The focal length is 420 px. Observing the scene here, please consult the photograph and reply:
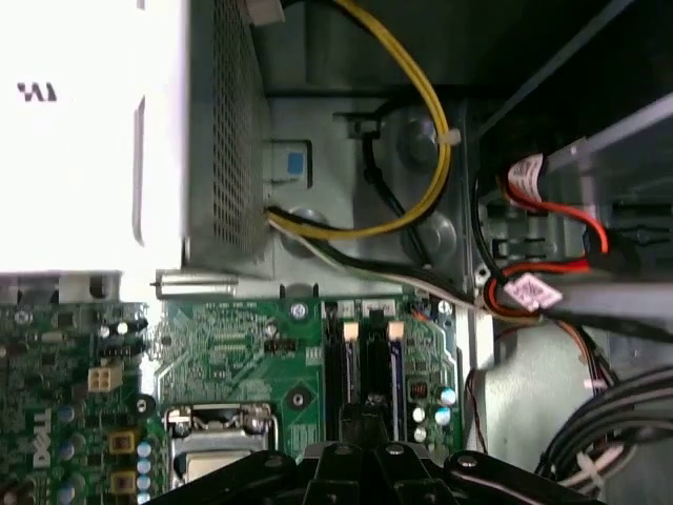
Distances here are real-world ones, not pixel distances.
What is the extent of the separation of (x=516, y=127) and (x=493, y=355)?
0.114 metres

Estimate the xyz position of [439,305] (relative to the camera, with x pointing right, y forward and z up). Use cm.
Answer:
(5.2, 21.0, -2.4)

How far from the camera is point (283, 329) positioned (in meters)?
0.207

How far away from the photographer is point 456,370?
0.714 ft

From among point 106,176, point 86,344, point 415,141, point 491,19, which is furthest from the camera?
point 415,141

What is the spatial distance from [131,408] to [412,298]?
147 millimetres

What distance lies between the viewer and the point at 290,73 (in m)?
0.201

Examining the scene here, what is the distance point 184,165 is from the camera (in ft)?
0.222

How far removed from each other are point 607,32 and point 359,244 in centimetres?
13.4

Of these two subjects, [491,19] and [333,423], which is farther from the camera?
[333,423]

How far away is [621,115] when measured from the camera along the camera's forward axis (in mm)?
121

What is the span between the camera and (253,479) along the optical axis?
9.6cm

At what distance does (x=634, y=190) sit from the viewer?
197 mm

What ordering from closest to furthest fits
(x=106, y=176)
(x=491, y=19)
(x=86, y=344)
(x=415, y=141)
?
(x=106, y=176) < (x=491, y=19) < (x=86, y=344) < (x=415, y=141)

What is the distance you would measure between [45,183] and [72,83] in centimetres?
1.7

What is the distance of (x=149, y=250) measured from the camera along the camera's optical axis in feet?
0.217

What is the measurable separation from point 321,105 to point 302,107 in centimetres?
1.0

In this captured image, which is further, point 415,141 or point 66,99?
point 415,141

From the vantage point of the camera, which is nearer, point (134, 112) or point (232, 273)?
point (134, 112)

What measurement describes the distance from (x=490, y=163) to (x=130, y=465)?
0.217m

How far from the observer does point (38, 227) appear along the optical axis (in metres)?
0.065

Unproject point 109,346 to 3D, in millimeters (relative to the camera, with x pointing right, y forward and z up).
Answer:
(-107, 197, -42)

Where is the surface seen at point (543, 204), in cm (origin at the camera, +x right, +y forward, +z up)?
(7.8, 15.5, 2.0)
